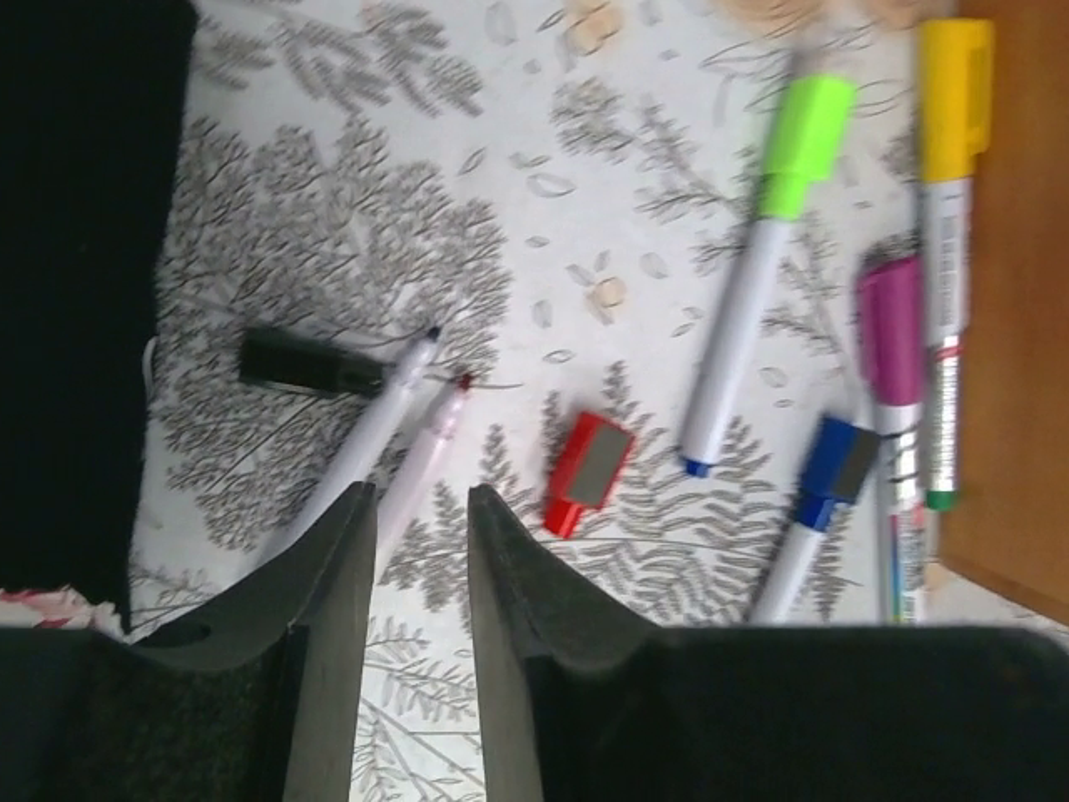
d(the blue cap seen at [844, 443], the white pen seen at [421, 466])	4.9 inches
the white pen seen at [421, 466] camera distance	7.3 inches
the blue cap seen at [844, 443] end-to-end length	1.3 inches
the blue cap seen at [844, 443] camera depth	8.1 inches
